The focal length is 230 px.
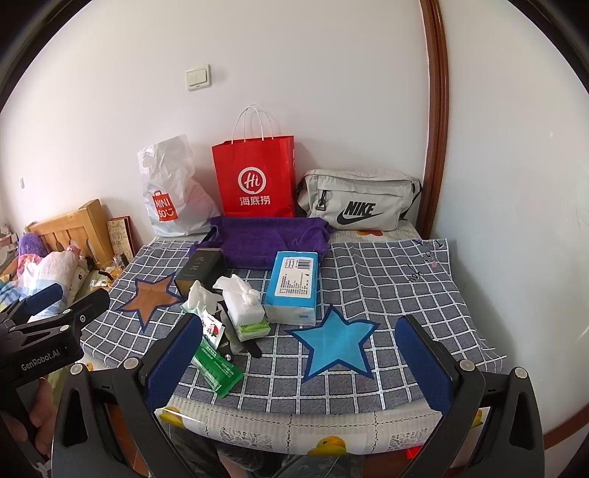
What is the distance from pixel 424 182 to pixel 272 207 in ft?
1.860

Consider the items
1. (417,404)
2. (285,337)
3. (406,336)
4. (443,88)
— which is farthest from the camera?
(443,88)

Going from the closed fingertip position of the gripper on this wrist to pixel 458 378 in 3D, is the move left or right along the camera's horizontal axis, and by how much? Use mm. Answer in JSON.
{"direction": "right", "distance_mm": 56}

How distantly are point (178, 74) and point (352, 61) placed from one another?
0.598m

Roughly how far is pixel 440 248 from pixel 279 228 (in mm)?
500

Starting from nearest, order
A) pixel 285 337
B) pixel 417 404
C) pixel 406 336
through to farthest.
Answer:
1. pixel 406 336
2. pixel 417 404
3. pixel 285 337

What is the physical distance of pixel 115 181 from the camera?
2.442 feet

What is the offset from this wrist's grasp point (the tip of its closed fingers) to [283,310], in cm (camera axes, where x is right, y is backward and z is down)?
(-2.9, -25.9, 7.0)

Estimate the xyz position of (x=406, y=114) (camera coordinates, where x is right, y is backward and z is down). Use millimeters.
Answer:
(369, -611, -468)

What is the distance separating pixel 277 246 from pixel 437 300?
0.425 meters

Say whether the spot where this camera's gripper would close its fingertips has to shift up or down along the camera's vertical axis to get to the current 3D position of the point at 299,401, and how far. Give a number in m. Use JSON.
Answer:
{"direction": "down", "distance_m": 0.186}

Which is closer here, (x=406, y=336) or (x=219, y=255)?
(x=406, y=336)

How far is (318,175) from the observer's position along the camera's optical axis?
64.7 cm

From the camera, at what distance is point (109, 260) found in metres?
0.849

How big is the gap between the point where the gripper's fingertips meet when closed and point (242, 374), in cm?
25.8

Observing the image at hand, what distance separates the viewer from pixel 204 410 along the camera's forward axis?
0.263 m

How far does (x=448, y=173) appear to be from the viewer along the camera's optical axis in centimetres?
62.1

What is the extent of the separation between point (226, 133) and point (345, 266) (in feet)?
1.894

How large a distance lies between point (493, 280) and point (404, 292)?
0.278m

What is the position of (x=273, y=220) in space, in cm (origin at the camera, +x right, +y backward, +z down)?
(-7.9, -69.4, -9.2)

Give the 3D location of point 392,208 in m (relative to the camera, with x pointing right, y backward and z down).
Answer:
(0.284, -0.646, -0.129)

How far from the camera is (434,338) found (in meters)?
0.346

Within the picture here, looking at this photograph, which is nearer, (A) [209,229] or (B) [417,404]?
(B) [417,404]

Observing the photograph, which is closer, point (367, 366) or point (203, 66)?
point (367, 366)

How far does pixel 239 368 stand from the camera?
1.092 ft

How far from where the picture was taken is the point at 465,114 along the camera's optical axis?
0.452 metres

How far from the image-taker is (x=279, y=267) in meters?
0.461
